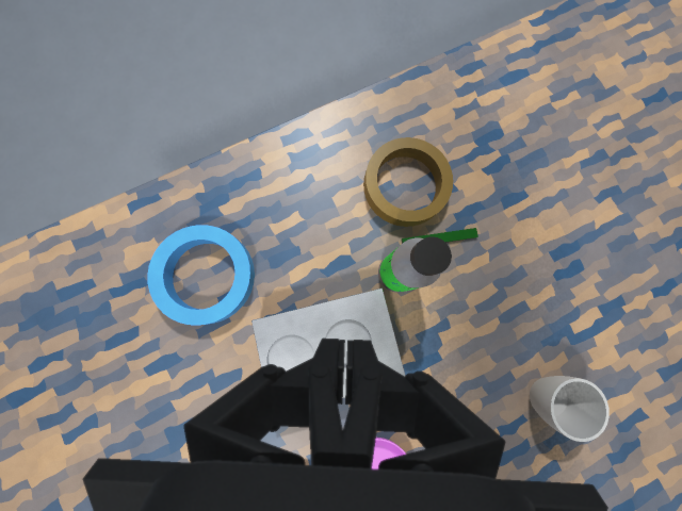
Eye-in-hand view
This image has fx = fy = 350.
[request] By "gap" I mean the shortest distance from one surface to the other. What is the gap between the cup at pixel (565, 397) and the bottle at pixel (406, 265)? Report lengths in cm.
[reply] 16.7 cm
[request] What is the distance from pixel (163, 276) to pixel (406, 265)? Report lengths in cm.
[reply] 25.9 cm
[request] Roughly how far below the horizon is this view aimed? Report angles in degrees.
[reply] 81 degrees
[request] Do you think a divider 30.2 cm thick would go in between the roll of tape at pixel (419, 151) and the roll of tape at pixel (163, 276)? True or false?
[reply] false
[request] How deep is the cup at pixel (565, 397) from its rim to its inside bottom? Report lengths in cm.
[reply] 4.6 cm
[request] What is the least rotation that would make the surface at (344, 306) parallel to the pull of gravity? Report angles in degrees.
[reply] 90 degrees
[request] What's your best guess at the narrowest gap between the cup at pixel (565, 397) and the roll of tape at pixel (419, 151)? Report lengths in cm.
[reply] 21.4 cm
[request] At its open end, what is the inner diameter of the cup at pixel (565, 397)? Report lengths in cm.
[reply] 5.4 cm
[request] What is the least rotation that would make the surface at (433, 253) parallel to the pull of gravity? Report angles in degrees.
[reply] 90 degrees
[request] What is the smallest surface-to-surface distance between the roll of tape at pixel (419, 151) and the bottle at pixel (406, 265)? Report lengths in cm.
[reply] 3.4 cm
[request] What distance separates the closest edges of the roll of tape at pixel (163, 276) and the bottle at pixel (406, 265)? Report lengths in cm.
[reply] 14.3 cm
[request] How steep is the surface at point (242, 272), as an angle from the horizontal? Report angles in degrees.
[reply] 0 degrees
